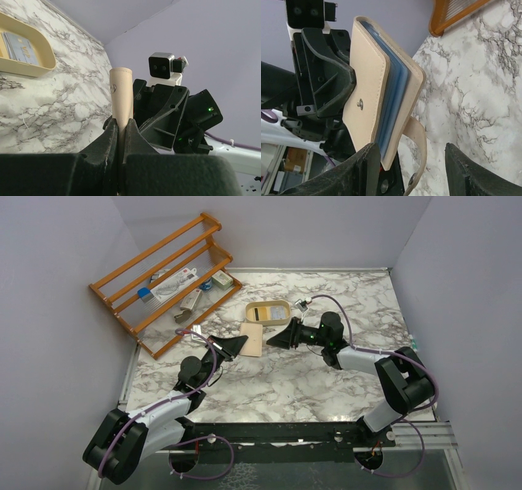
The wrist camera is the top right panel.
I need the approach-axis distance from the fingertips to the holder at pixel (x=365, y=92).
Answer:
4.1 centimeters
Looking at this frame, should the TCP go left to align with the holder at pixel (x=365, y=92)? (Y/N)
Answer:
Y
